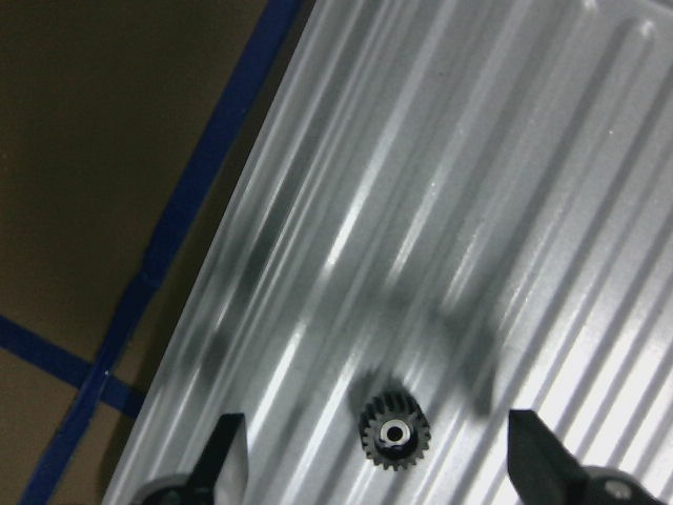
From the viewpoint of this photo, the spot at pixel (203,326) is 15.7 centimeters away.
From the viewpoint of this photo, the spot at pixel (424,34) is 14.9 centimeters away.
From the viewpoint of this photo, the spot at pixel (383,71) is 15.0 centimeters away.
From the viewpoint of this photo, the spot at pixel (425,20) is 14.8 centimeters away.
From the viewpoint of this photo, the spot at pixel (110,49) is 15.4 centimeters away.
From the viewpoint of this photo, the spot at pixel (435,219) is 15.3 centimeters away.
